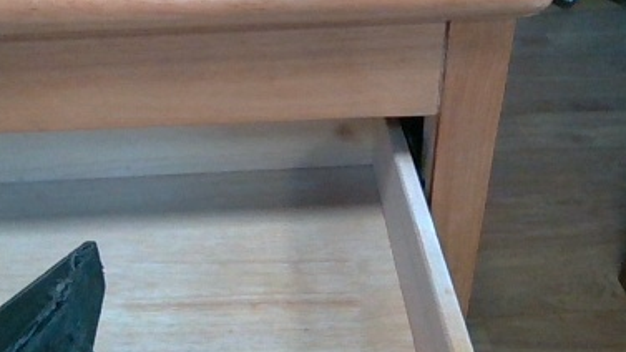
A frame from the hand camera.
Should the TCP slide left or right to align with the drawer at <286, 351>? left
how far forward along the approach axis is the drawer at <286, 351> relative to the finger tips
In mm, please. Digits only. 183
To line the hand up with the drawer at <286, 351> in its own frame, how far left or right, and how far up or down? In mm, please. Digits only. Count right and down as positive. -21, 239
